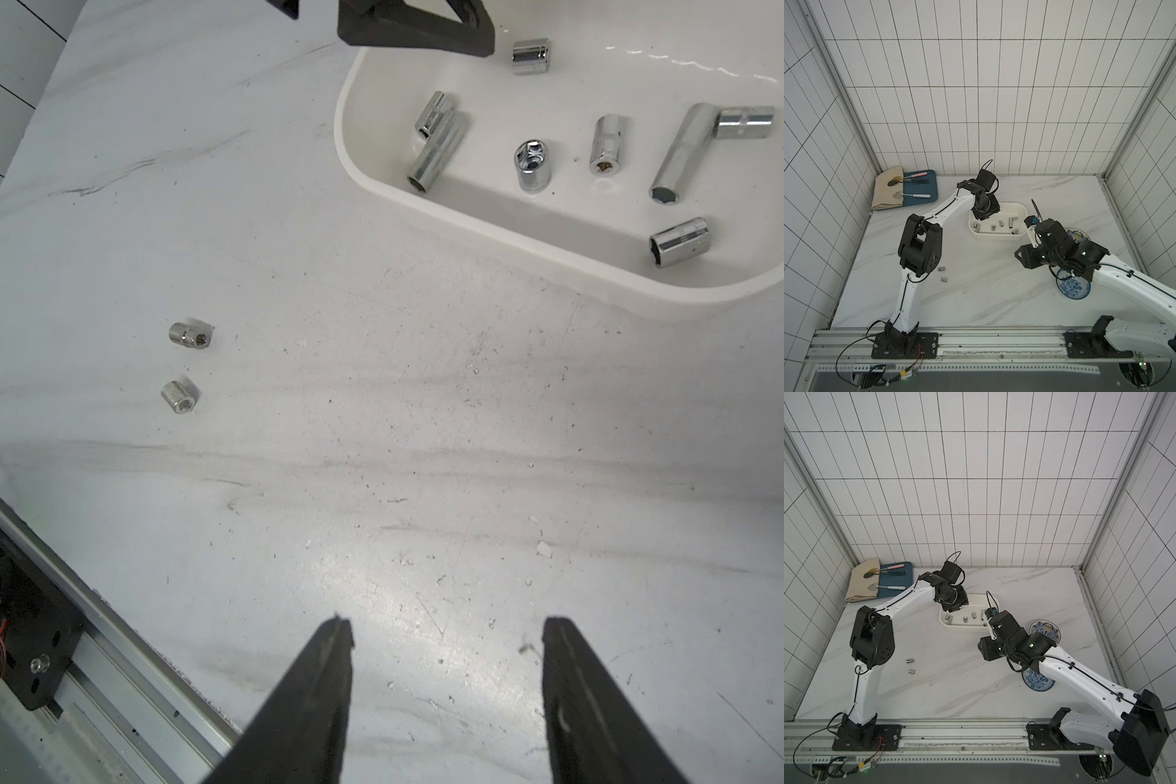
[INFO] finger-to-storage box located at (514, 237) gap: 6.4 in
